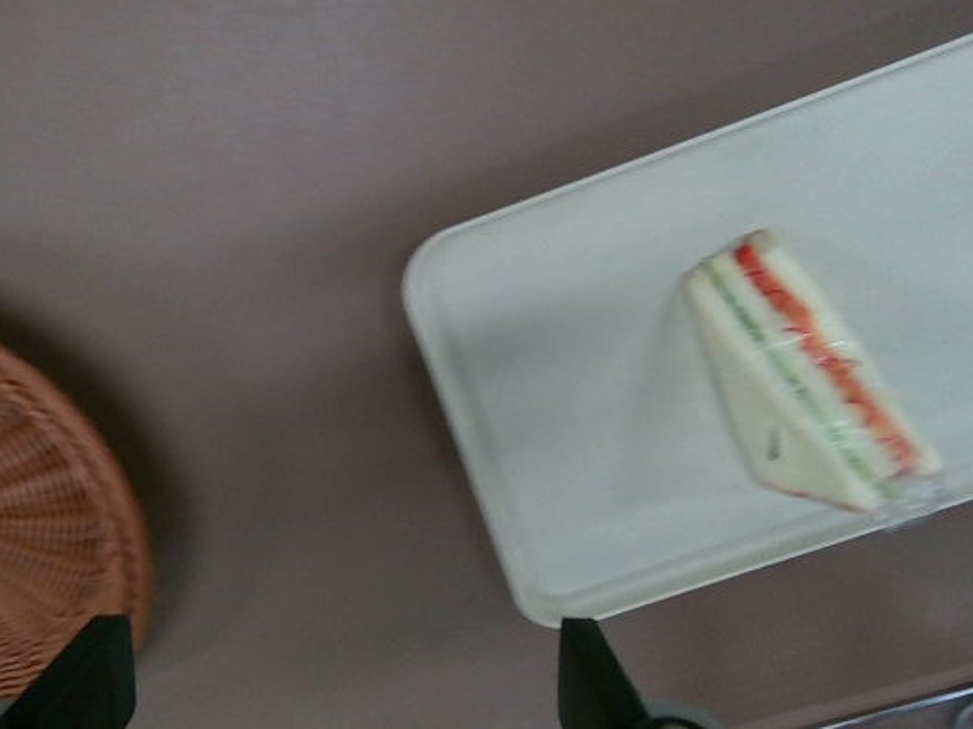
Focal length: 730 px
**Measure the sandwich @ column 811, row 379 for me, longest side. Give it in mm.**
close to 147 mm

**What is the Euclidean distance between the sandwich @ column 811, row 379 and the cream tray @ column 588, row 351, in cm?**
Approximately 11.3 cm.

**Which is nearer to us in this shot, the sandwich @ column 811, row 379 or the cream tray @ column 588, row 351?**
The sandwich sits closer.

